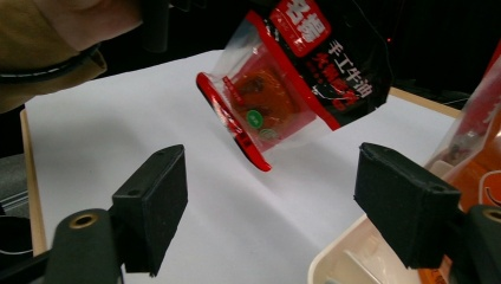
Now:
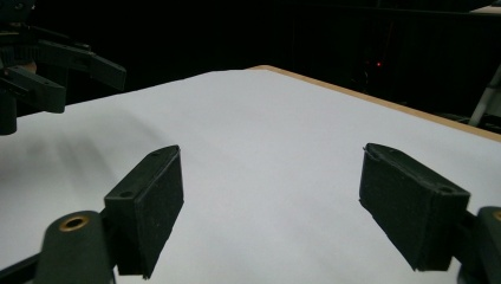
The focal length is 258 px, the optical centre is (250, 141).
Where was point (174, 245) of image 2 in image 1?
hidden
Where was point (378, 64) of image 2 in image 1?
[389, 40]
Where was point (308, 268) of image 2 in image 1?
[267, 208]
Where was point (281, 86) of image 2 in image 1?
hidden
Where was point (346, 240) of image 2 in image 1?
[300, 191]
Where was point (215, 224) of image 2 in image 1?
[202, 177]
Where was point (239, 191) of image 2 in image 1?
[223, 154]
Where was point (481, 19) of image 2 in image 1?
out of view
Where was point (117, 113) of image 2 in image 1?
[127, 89]
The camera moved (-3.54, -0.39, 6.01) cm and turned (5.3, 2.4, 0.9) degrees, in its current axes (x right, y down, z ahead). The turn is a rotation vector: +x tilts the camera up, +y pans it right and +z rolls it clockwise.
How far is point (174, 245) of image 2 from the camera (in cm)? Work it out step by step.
Match in image 1: hidden, so can't triangulate
Estimated depth ≈ 20.7 cm
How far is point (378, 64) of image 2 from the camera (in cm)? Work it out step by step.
Match in image 1: (389, 40)
Lens distortion: small
Corrected for the turn = (389, 40) rotated by (-5.3, -2.4, -0.9) degrees = (370, 66)
Shift in x = 370 - 378 = -8 px, too small to triangulate
Estimated depth ≈ 190.2 cm
